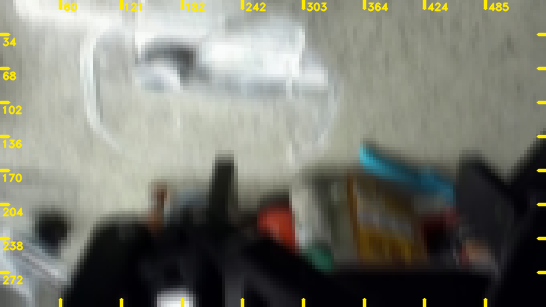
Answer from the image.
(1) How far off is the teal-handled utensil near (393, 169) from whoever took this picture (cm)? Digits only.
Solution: 49.3
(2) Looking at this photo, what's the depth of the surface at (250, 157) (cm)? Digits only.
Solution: 48.5
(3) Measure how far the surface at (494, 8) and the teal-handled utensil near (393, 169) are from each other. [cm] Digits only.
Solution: 20.6
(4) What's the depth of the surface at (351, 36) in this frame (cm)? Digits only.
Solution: 37.5
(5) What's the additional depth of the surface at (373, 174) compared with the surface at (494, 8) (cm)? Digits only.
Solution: 15.3
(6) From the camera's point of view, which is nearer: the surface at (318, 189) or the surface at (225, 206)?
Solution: surface at (225, 206)
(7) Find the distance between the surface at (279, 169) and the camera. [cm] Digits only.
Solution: 50.3
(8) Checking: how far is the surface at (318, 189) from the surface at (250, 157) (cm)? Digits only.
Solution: 9.4
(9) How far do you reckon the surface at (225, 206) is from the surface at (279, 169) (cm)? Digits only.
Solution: 37.6
